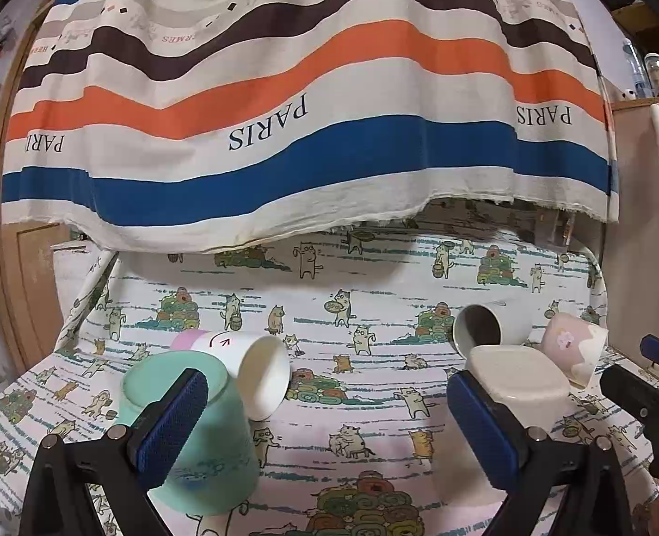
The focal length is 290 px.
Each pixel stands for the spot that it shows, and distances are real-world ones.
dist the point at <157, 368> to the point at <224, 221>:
20.4 cm.
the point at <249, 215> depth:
31.0 cm.
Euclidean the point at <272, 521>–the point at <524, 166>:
57.4 cm.
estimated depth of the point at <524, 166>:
39.0 cm.
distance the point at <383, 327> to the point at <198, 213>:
29.2 cm.
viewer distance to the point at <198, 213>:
31.6 cm.
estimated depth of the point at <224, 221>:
31.3 cm.
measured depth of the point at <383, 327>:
39.4 cm.
